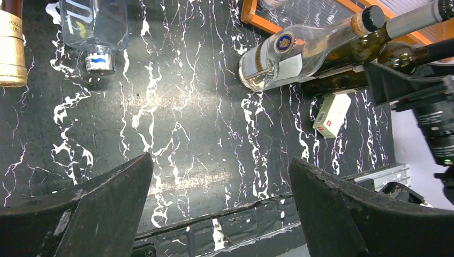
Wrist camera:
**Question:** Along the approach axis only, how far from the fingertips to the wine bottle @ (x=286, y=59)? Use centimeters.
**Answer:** about 23.3 cm

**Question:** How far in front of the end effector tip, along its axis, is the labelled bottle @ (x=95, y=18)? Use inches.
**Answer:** about 7.5 in

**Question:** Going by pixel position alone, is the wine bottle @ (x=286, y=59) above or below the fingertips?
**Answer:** above

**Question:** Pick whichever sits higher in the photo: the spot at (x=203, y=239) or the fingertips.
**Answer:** the fingertips

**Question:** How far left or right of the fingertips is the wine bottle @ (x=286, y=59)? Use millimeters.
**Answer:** right by 100 mm

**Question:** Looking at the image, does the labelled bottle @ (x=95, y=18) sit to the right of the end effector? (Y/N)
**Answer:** N

